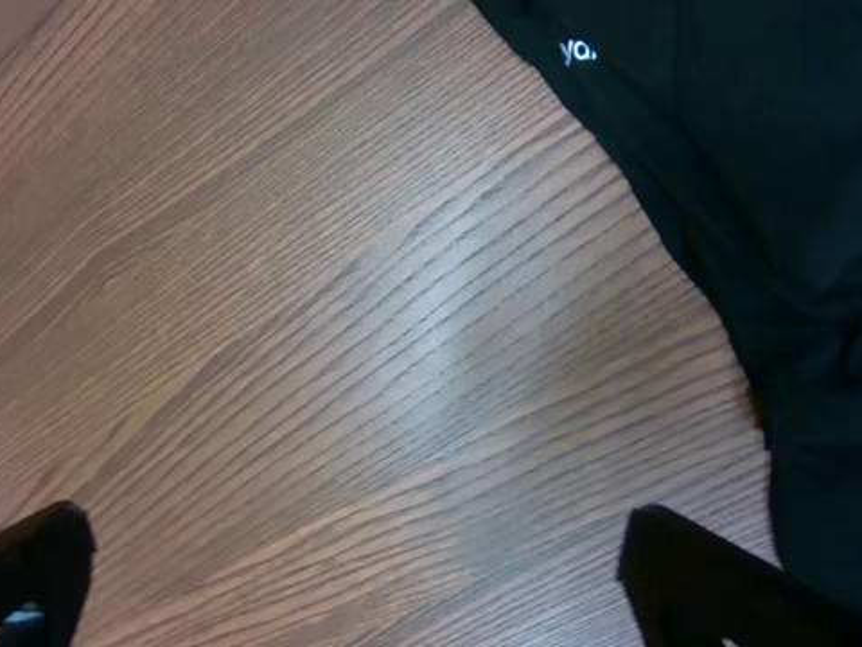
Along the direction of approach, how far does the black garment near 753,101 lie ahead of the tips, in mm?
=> 208 millimeters.
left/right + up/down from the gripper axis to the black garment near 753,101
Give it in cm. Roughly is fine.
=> Right 18 centimeters, then up 5 centimeters.
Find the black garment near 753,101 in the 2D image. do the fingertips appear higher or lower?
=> Lower.
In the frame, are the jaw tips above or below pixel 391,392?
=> Below.
